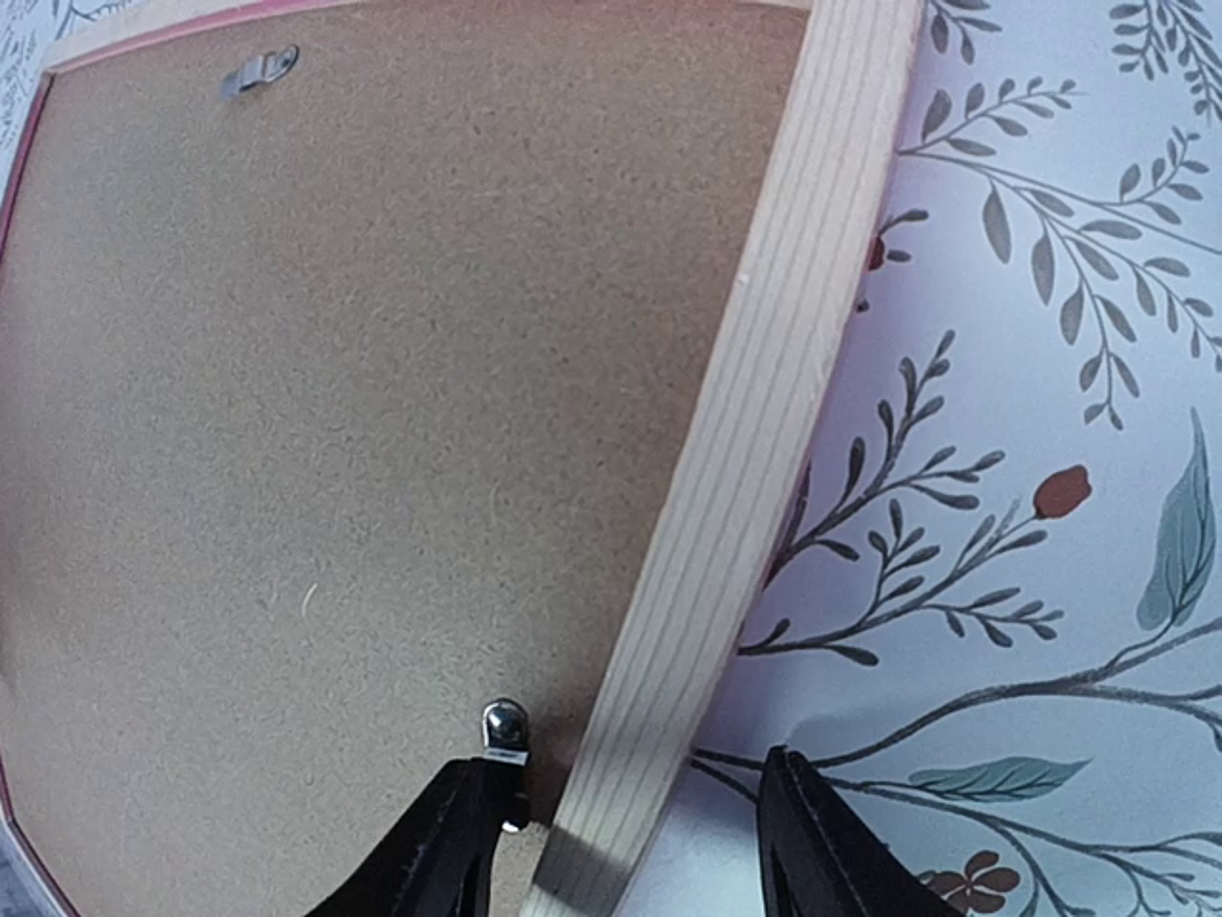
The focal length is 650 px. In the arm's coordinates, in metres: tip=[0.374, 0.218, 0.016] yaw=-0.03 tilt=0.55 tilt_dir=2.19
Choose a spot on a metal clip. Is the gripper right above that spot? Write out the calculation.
Metal clip: pixel (264, 67)
Going straight down, the gripper lands at: (624, 787)
Gap right in the picture ≈ -0.086 m
Gap up in the picture ≈ 0.147 m
Picture right, in the arm's axes = (cos(yaw), sin(yaw)) = (cos(-0.03), sin(-0.03)) = (1.000, -0.030)
Picture up, in the arm's axes = (-sin(yaw), cos(yaw)) = (0.030, 1.000)
Move = gap right * picture right + gap up * picture up = -0.086 * (1.000, -0.030) + 0.147 * (0.030, 1.000) = (-0.082, 0.150) m
Goal = tip + move = (0.374, 0.218) + (-0.082, 0.150) = (0.292, 0.368) m
Distance to move = sqrt((-0.082)^2 + 0.150^2) = 0.171 m
Lined up (within 0.02 m)? 0.171 >= 0.02, so no
